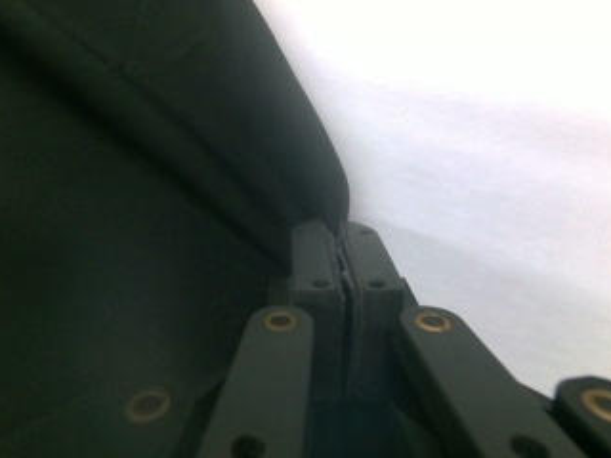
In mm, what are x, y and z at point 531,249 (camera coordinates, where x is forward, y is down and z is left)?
(147, 7, -79)

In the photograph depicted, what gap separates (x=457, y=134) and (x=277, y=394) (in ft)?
0.432

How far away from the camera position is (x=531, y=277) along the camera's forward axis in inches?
5.79

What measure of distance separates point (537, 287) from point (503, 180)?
3.9 centimetres

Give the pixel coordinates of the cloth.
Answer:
(81, 191)

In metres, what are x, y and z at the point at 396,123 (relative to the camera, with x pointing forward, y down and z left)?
(0.169, -0.043, -0.037)

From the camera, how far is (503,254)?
0.497 feet

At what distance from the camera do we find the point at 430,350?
0.214 ft

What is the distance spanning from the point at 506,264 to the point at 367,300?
9.4 centimetres

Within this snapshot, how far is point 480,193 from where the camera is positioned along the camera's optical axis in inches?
6.07

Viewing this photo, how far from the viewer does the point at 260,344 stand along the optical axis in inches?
2.51

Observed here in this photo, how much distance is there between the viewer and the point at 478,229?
15.5 centimetres

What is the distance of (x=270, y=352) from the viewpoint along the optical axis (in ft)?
0.203

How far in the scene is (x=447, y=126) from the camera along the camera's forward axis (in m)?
0.158
